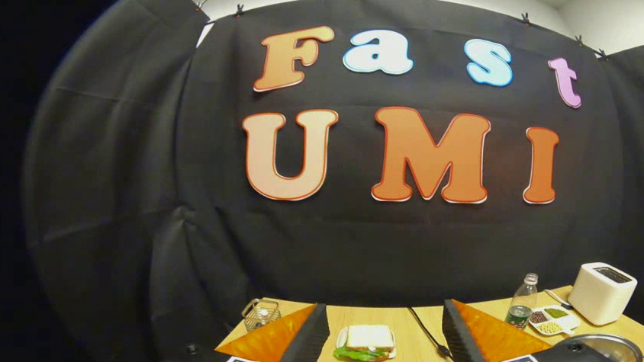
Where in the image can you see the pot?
(609, 348)

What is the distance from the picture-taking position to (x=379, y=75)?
2.182 feet

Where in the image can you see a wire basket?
[260, 313]

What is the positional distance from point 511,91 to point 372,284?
2.788ft

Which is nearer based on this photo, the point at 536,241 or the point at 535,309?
the point at 535,309

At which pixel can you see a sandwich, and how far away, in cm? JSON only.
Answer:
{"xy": [366, 343], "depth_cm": 39.6}

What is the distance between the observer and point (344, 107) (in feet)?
2.233

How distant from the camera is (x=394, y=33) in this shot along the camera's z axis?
0.666 meters

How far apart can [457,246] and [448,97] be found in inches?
20.35

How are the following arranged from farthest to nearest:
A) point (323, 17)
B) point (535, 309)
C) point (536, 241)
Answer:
point (323, 17)
point (536, 241)
point (535, 309)

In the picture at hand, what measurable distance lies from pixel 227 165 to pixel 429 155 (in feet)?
2.076

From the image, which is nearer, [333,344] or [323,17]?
[333,344]

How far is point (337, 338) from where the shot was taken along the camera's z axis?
0.470 meters

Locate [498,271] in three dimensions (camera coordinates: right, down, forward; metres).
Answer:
(0.563, 0.338, 0.590)

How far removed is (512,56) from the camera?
563mm

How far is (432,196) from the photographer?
0.624 meters

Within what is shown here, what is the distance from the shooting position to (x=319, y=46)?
71.3 cm

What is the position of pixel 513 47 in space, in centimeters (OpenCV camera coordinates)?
(65.0, -60.0, 56.0)

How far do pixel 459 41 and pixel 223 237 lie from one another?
1.123 metres

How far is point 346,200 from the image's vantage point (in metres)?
0.675
